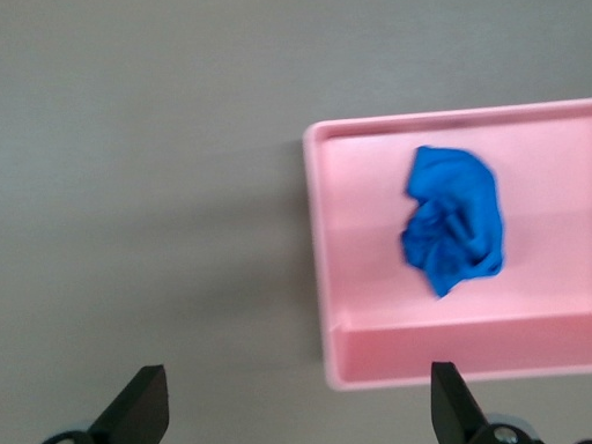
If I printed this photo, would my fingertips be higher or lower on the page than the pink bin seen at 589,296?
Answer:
In the photo, the fingertips appear lower than the pink bin seen at 589,296.
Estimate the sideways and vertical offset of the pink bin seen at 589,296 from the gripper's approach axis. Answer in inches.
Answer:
Move 11.7 in to the right and 2.9 in down.
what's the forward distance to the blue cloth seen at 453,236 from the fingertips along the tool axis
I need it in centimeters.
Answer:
28.3 cm forward.
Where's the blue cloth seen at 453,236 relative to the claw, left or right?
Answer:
Should be right.
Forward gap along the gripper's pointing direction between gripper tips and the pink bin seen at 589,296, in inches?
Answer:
Something like 12.3 in.
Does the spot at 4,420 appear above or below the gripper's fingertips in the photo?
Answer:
In the photo, the spot at 4,420 is below the gripper's fingertips.
